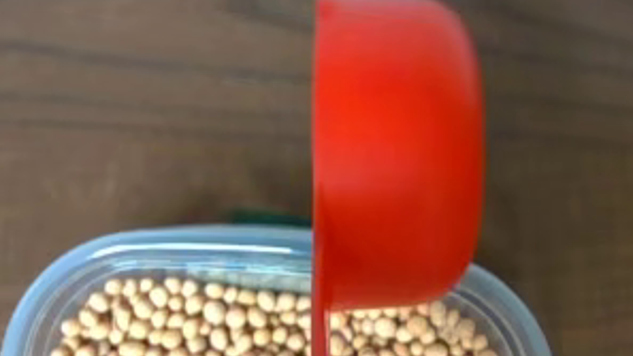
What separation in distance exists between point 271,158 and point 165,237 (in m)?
0.09

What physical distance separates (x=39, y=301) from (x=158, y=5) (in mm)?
157

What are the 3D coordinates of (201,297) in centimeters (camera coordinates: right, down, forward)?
(-3.6, 3.8, 21.6)

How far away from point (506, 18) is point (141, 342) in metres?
0.20

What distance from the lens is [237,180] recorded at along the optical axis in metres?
0.28

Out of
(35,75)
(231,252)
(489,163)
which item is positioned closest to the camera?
(231,252)

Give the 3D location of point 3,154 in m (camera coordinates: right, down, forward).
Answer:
(-0.132, -0.009, 0.293)

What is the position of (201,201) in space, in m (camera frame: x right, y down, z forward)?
(-0.047, 0.010, 0.282)

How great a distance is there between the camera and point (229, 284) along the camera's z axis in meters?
0.22

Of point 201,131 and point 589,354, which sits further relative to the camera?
point 201,131

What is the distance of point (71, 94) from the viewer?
11.80 inches

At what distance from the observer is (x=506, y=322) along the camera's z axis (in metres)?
0.19

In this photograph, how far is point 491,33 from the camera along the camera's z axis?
11.78 inches

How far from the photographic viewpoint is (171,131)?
292 mm

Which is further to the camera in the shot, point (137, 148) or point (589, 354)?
point (137, 148)

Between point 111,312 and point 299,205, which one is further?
point 299,205

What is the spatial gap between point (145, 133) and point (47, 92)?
0.05 metres

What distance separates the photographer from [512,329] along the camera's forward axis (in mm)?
189

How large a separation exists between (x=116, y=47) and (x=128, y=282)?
0.435 feet

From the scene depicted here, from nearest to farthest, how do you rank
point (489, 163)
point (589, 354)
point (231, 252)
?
1. point (231, 252)
2. point (589, 354)
3. point (489, 163)

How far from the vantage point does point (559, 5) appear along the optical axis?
0.991ft

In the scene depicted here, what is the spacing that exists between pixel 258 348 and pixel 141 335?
36mm

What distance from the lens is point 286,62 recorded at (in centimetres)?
29.9
